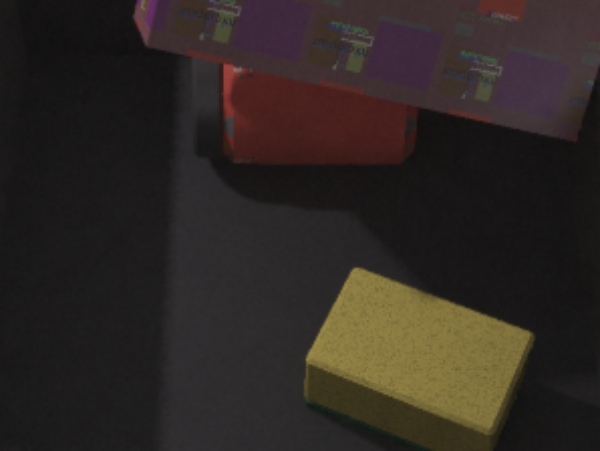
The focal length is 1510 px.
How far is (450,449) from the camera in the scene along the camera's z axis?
0.666 m

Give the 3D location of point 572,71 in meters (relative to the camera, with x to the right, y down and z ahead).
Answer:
(0.118, -0.067, 0.661)

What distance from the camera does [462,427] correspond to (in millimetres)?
647

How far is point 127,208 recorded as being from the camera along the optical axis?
75.8 centimetres

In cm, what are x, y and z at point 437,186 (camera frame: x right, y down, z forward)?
(7.0, -2.0, 77.0)

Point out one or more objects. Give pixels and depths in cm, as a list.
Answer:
- box (373, 5): 63.7 cm
- sponge (417, 371): 65.8 cm

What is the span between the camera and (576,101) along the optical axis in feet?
2.182

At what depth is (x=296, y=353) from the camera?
27.94 inches

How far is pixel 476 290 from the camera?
2.403 ft

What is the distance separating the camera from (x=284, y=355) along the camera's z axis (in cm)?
70.9

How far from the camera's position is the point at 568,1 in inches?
25.63
